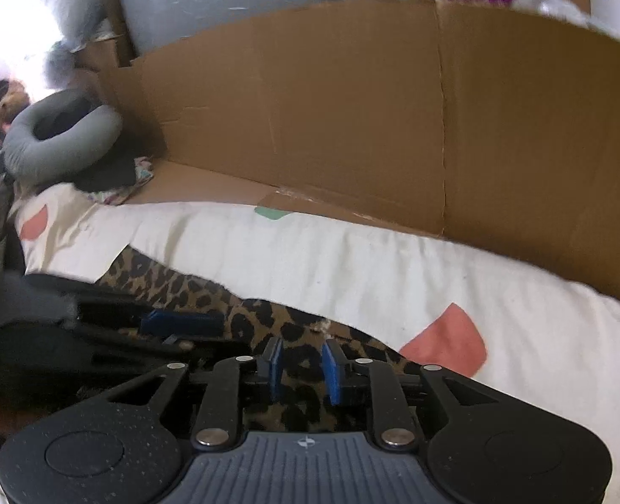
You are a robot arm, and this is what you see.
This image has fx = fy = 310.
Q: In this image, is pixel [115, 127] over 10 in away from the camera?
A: Yes
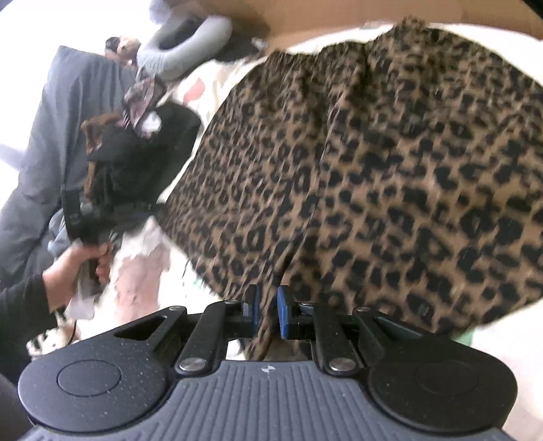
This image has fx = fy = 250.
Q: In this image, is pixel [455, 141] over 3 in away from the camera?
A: Yes
